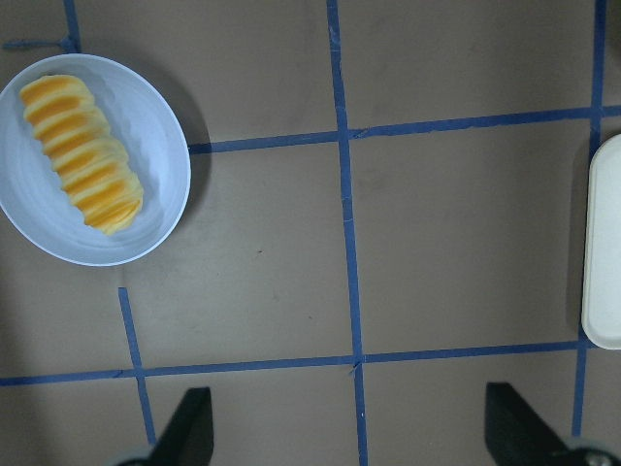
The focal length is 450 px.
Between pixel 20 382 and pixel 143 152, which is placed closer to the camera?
pixel 143 152

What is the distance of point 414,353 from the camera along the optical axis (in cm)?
48.7

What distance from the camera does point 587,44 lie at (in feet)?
1.338

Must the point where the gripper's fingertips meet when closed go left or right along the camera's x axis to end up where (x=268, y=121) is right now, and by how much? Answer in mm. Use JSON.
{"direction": "left", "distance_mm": 54}

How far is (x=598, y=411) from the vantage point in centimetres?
49.5

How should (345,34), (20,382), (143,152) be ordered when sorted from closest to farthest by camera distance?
(345,34), (143,152), (20,382)

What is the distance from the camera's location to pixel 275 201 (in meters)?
0.454

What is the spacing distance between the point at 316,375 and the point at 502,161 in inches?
11.58

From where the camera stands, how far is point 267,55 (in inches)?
16.60

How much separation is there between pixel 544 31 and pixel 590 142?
11.2cm

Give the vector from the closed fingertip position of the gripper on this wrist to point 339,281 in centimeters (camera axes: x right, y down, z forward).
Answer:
(1.6, -0.8, 31.1)

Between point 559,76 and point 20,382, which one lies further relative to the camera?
point 20,382

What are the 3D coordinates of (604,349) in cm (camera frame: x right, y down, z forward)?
(31.0, 12.3, 47.6)

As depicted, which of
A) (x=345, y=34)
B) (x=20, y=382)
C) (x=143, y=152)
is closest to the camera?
(x=345, y=34)

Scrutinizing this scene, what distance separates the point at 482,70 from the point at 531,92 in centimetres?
5.1

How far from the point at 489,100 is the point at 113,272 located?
0.417 meters

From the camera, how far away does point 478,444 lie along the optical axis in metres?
0.510

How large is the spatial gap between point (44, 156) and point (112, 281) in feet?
0.468

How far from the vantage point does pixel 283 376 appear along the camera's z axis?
499 mm

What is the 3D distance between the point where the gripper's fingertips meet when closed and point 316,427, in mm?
389

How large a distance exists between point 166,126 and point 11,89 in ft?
0.469

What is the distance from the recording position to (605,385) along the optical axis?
0.487 meters

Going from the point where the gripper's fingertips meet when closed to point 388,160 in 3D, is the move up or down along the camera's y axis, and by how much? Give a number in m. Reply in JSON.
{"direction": "up", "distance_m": 0.128}

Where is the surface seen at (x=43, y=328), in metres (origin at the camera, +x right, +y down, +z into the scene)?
(-0.299, 0.106, 0.499)

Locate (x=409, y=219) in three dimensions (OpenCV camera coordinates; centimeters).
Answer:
(9.8, -1.3, 45.3)

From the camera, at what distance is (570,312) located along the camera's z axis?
46.9cm
